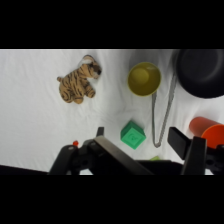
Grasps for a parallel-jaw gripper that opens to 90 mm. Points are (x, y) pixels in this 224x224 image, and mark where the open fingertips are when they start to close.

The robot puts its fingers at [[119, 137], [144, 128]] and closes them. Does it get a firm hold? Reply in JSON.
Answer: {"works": true}

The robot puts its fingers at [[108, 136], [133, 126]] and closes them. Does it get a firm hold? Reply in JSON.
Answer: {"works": false, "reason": "finger_hits_object"}

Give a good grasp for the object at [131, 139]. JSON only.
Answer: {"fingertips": [[118, 134], [145, 133]]}

